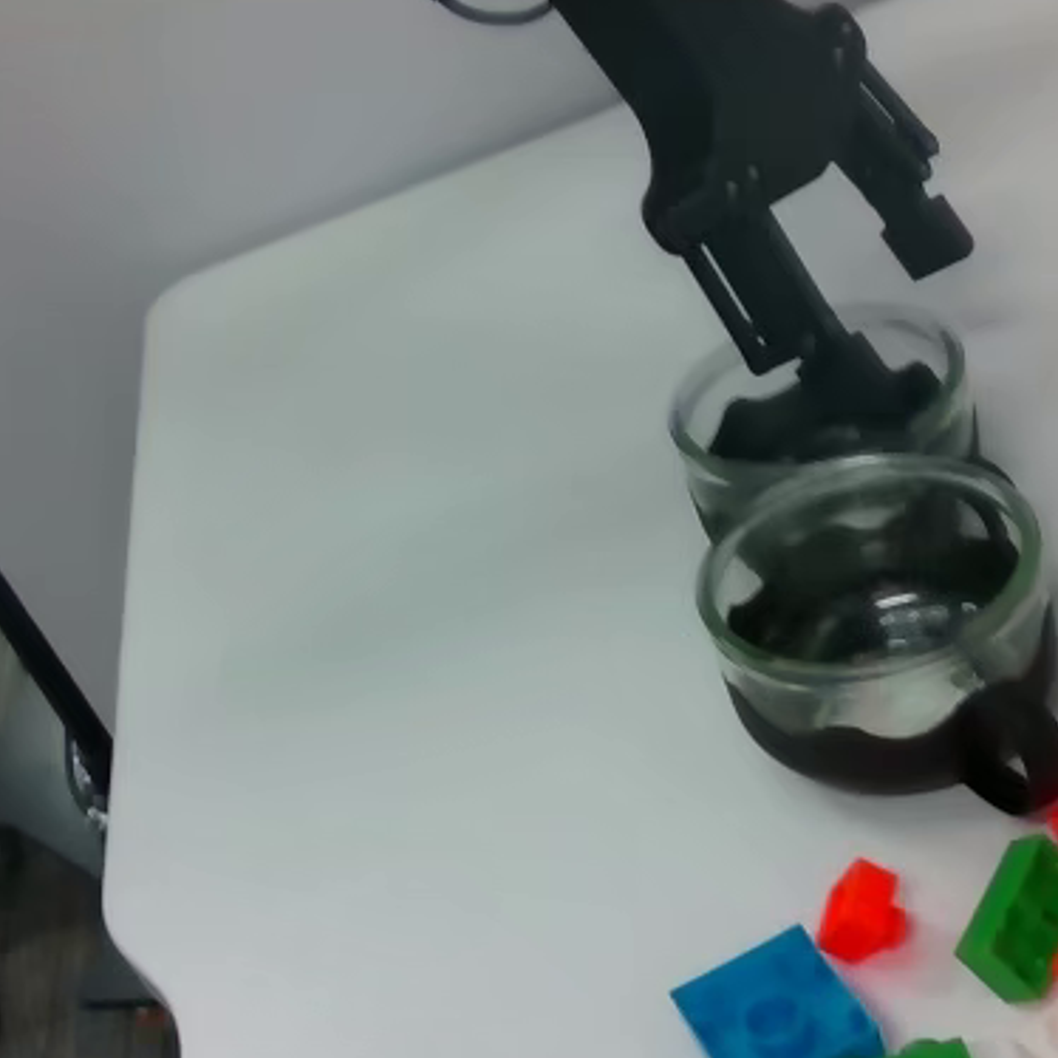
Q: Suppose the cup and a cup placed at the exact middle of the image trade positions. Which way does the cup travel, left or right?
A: right
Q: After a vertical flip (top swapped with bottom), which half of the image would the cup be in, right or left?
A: right
